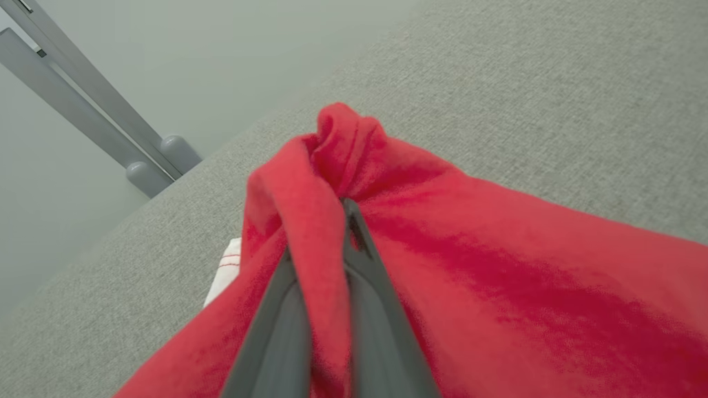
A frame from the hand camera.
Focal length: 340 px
Point [135, 233] vs point [180, 318]: is the first one nearer the camera? Write 1 for yes and 0 for no. 0
Determine whether point [282, 120] is positioned at a distance of less than 20 centimetres from the camera. Write 1 for yes and 0 for no. 0
For this image, determine the depth of point [611, 145]. around 17.0 centimetres
What distance separates point [472, 138] from point [611, 145]? around 6.3 centimetres
How far off is point [271, 138] from whoever took this picture? around 25.2 centimetres
Would point [271, 122] be more than 20 centimetres from the camera in this shot? Write 1 for yes and 0 for no. 1
